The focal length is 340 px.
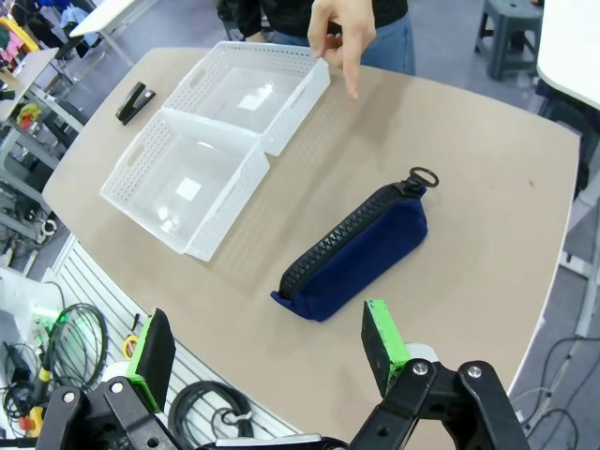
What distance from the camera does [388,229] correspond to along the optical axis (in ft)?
1.494

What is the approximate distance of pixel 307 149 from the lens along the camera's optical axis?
624 millimetres

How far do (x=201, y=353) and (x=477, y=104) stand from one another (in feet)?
2.136

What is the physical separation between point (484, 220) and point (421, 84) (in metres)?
0.310

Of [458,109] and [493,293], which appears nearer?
[493,293]

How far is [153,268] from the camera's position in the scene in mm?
663

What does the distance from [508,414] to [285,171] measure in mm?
583

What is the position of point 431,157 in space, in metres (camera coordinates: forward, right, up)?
(0.521, 0.226, 0.127)

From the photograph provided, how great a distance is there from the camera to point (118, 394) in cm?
8.6

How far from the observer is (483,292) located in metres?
0.399

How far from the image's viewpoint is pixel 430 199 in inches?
19.39

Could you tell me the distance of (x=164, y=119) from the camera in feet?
2.168

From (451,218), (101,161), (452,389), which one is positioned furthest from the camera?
(101,161)

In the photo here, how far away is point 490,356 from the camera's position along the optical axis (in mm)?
358

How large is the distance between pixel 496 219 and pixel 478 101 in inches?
9.42

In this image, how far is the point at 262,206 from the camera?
2.004 feet

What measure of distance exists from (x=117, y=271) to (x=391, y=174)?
0.589 m

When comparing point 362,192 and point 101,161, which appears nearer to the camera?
point 362,192

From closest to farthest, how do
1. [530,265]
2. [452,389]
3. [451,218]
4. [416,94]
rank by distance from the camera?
[452,389]
[530,265]
[451,218]
[416,94]

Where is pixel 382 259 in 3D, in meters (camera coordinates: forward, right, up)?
(0.457, 0.122, -0.033)

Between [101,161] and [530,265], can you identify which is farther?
[101,161]

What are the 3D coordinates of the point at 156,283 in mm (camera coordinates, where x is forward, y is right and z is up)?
(642, -276, -97)

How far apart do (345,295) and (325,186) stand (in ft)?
0.679
